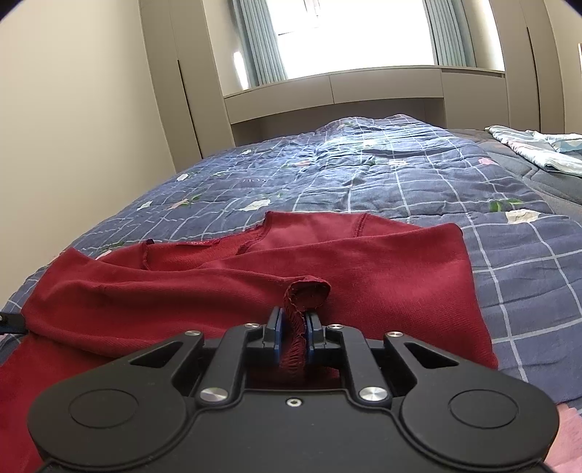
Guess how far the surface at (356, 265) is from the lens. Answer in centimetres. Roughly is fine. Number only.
18
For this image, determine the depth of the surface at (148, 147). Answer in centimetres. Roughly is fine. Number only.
159
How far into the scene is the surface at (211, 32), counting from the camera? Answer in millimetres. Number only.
1314
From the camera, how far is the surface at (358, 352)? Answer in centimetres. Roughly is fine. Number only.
8
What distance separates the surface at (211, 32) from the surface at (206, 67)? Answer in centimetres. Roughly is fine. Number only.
27
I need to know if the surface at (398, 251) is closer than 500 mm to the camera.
Yes.
